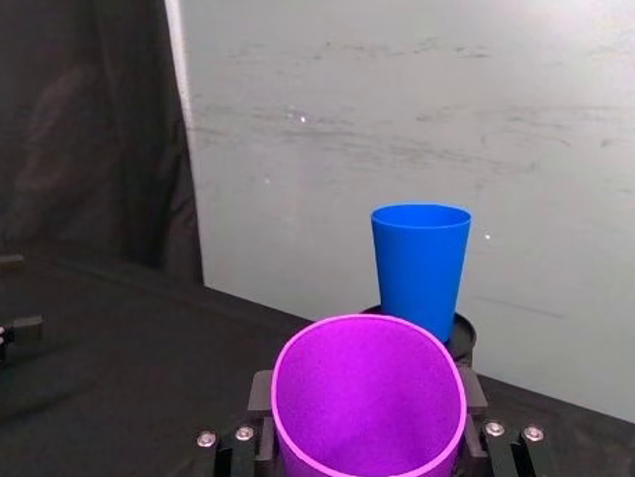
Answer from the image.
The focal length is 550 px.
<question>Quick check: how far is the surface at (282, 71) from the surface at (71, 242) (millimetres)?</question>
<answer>Roughly 441 millimetres.</answer>
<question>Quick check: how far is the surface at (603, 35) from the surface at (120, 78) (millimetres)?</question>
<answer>Roughly 753 millimetres.</answer>
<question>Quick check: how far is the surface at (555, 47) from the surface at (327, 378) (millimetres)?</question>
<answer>Roughly 596 millimetres.</answer>
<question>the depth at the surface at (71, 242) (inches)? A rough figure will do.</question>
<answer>Roughly 35 inches.</answer>
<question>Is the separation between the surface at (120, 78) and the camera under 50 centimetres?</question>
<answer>No.</answer>
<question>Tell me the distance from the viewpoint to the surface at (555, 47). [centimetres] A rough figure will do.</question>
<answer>Roughly 63 centimetres.</answer>
